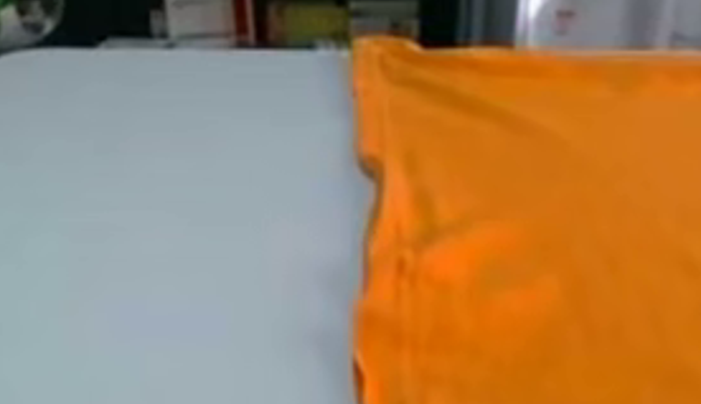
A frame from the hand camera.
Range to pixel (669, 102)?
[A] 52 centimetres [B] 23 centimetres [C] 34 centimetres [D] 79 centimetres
A

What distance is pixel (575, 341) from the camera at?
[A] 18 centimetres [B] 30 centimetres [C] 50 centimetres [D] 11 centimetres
B

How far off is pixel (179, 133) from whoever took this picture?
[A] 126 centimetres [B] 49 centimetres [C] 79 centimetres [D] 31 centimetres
B

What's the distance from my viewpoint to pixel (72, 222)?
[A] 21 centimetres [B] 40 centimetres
B

